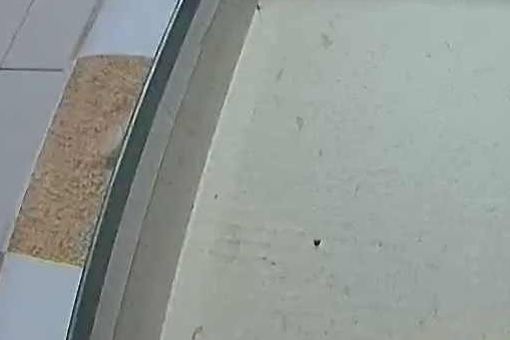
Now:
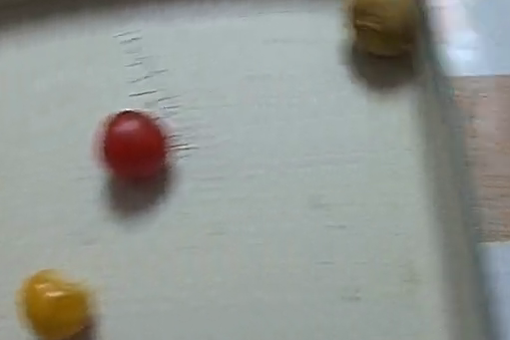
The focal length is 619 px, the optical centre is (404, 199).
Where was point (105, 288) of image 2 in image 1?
out of view
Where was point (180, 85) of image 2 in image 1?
out of view
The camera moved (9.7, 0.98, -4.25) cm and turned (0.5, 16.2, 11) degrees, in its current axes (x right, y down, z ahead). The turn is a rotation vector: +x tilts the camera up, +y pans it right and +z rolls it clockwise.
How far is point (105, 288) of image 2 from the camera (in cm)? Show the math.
In image 1: out of view, so can't triangulate
Depth by eye ≈ 17.7 cm
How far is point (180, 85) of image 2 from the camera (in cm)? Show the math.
In image 1: out of view, so can't triangulate
Depth by eye ≈ 20.8 cm
